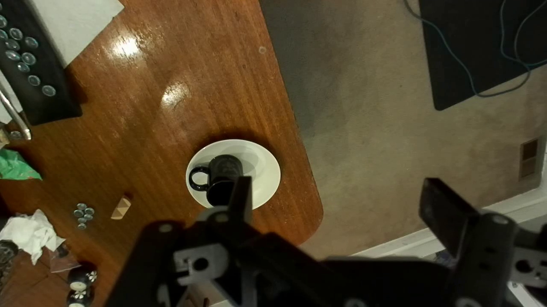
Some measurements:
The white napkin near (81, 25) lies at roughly 0.55 metres from the camera.
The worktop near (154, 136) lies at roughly 0.68 metres from the camera.
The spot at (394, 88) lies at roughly 1.68 metres from the camera.
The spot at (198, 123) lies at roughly 0.68 metres from the camera.
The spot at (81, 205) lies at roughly 0.76 metres from the camera.
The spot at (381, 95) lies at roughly 1.69 metres from the camera.
